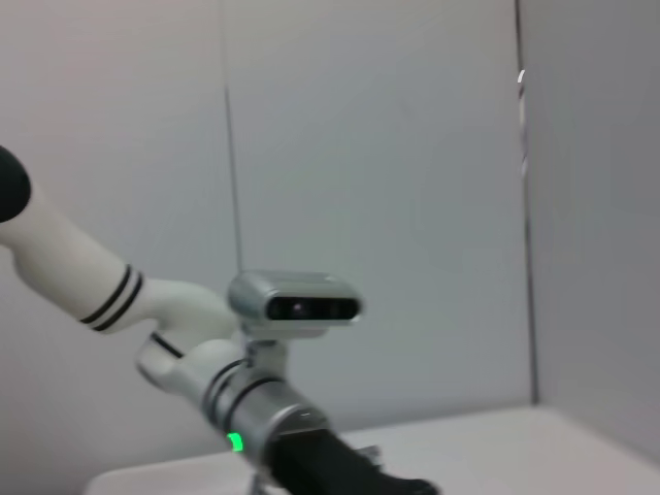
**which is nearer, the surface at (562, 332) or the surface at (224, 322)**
The surface at (224, 322) is in front.

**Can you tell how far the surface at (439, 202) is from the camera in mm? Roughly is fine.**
Estimated at 966 mm.

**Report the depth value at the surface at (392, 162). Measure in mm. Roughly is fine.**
About 942 mm.

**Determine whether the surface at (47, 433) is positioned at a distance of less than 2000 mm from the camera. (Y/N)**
Y.

